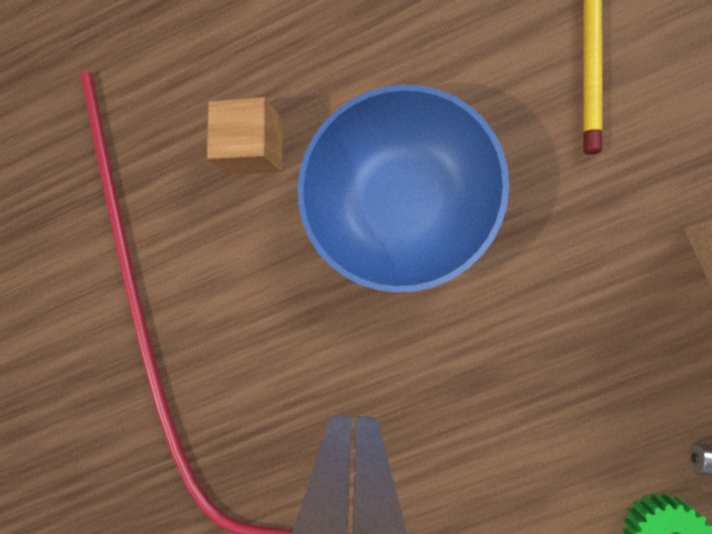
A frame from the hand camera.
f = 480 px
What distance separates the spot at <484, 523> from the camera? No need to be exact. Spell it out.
Ten inches
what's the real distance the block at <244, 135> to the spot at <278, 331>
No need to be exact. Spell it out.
Four inches
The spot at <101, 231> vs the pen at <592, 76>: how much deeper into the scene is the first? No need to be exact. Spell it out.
Two inches
